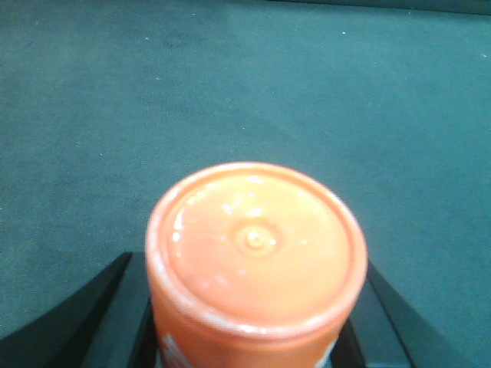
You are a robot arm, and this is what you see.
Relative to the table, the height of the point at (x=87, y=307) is 32.1 cm.
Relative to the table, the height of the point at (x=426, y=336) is 32.9 cm.
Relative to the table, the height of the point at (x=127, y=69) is 0.0 cm.
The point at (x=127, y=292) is 31.3 cm above the table.
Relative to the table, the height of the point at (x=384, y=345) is 32.9 cm.
